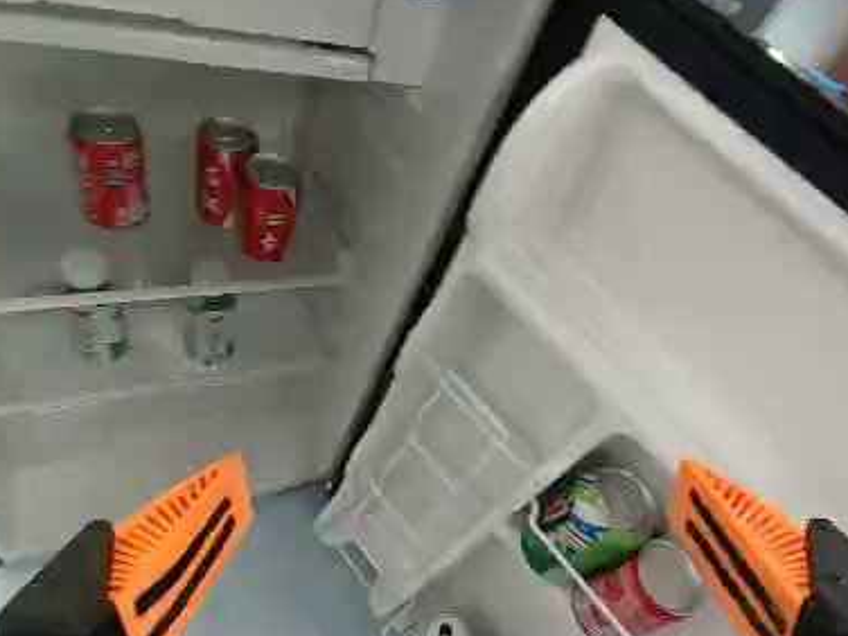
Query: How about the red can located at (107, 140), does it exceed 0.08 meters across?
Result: no
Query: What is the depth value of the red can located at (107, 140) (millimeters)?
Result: 467 millimeters
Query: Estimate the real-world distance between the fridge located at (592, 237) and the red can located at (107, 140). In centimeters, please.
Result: 42.6 centimeters
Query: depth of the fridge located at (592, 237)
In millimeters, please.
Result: 377 millimeters
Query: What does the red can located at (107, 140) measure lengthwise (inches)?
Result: 4.2 inches
